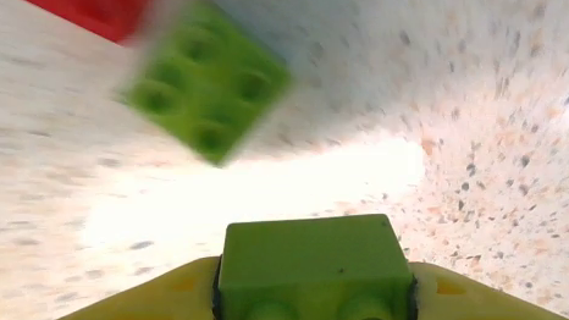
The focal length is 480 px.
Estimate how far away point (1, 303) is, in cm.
15.0
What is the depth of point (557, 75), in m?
0.147
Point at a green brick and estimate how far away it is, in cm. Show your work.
Location: (314, 292)
Edge pixels: (219, 312), (408, 312)
Size in pixels = 408 − 219 = 189 px
True size ≈ 2.9 cm
Depth = focal length × true size / size in pixels = 480 × 2.9 / 189 = 7.4 cm
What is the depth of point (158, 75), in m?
0.115
